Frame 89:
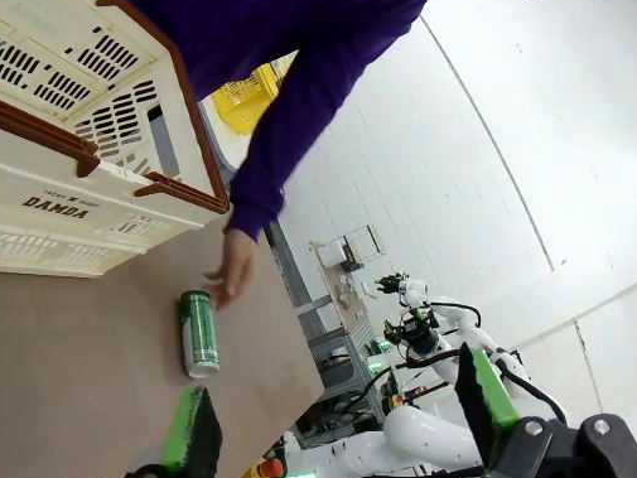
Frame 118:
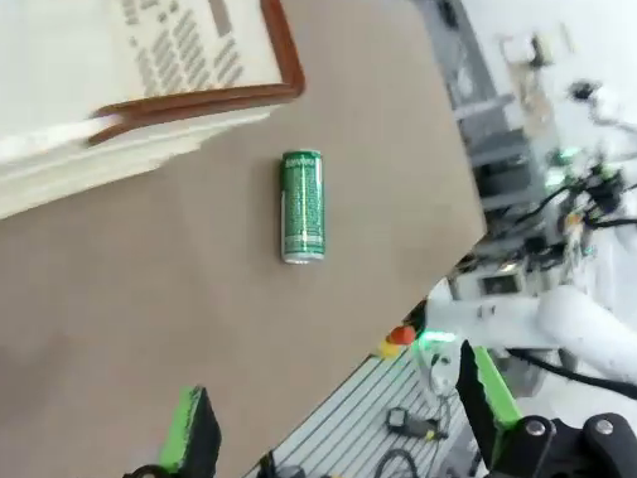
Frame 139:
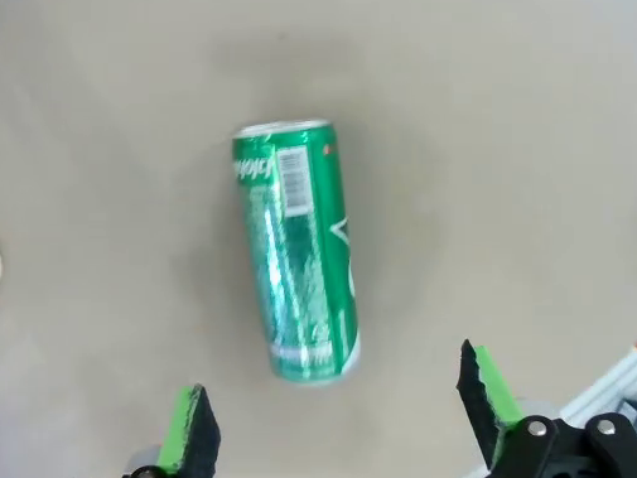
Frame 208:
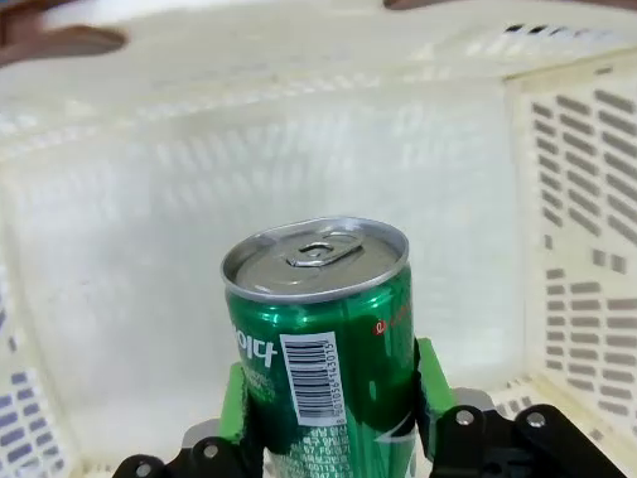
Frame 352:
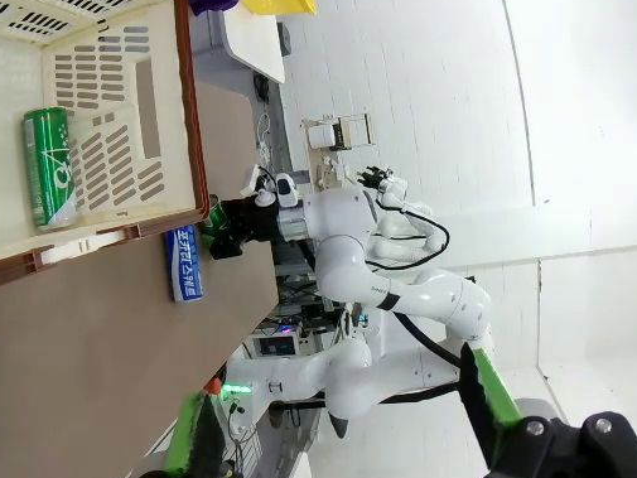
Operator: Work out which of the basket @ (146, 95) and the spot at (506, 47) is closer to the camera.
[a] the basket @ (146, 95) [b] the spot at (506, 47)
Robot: a
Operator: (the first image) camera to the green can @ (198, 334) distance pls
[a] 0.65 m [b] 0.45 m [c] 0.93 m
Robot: a
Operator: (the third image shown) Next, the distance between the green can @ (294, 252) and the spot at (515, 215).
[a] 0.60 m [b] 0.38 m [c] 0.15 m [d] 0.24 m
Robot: c
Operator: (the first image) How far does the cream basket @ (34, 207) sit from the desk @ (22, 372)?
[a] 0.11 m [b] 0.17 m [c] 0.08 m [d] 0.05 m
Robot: b
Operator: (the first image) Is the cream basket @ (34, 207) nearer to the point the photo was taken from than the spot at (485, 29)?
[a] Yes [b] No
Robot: a
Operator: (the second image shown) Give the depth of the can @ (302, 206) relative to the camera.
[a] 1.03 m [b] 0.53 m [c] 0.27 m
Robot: b
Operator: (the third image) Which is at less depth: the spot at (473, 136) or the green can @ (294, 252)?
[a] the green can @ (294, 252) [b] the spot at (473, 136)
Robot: a
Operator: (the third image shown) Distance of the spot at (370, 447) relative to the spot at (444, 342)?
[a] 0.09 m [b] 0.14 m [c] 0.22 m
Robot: a
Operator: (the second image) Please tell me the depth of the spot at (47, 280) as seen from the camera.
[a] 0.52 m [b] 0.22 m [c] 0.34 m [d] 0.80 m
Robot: c
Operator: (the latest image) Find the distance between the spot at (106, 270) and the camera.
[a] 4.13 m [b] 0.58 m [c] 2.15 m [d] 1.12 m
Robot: b
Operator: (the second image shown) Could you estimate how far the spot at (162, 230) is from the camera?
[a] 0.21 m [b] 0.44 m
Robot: b
